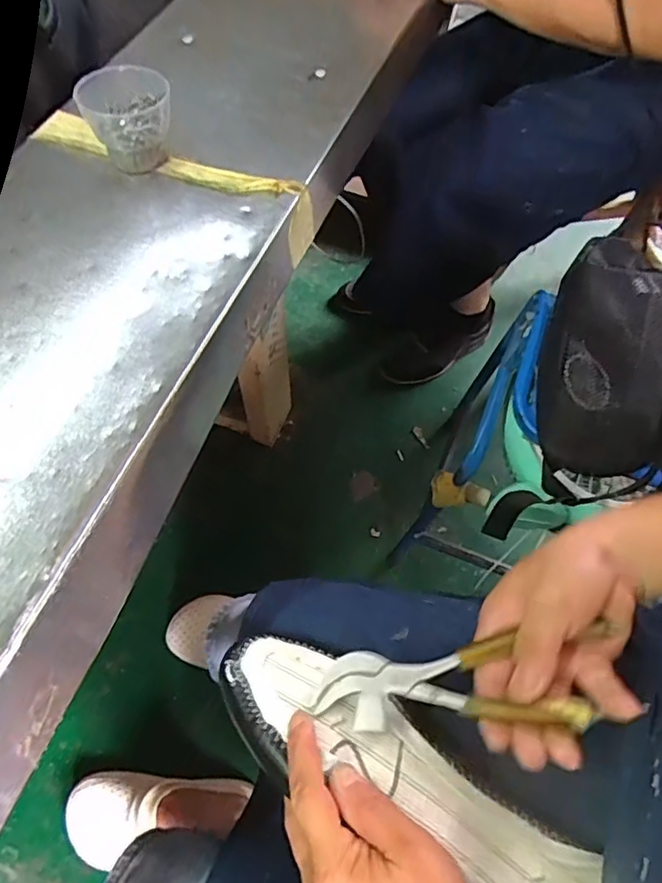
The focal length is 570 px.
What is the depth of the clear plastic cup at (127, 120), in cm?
42.1
